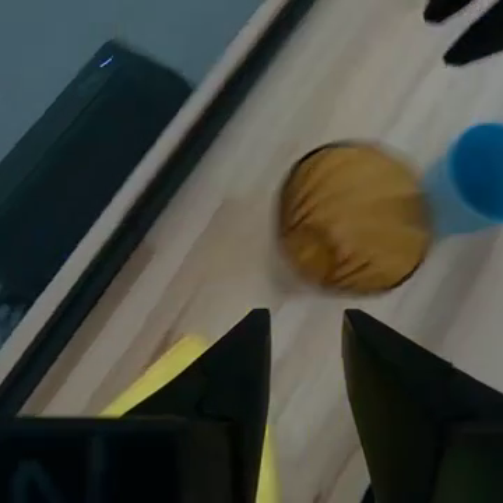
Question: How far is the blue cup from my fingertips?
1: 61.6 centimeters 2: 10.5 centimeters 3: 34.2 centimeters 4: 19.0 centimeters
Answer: 3

